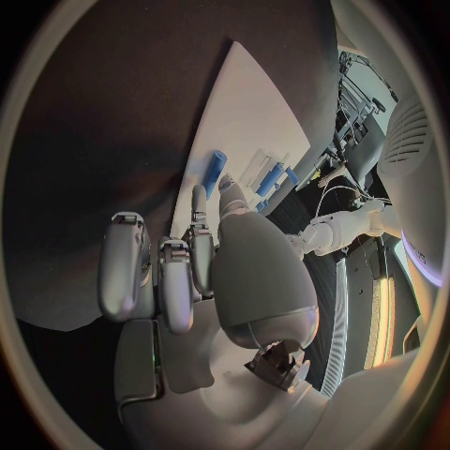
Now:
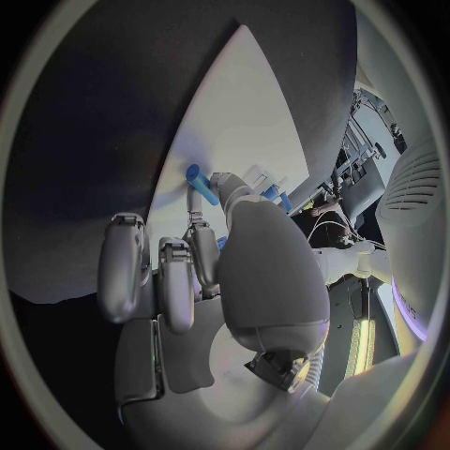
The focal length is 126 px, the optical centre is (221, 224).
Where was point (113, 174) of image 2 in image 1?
[144, 186]
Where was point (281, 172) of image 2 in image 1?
[283, 149]
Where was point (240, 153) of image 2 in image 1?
[245, 143]
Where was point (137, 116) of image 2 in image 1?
[161, 134]
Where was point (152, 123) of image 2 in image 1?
[174, 137]
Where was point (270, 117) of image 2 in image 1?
[266, 106]
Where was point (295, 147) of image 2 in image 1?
[292, 124]
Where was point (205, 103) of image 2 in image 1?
[214, 111]
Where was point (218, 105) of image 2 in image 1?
[224, 110]
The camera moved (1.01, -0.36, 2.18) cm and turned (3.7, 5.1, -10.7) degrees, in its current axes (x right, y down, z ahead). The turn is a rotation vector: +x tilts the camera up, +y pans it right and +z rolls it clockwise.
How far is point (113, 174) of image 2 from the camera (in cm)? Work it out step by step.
Match in image 1: (144, 186)
Lens distortion: too large to triangulate
Estimated depth ~ 7.2 cm
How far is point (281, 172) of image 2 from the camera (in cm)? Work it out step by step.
Match in image 1: (283, 149)
Lens distortion: too large to triangulate
Estimated depth ~ 20.5 cm
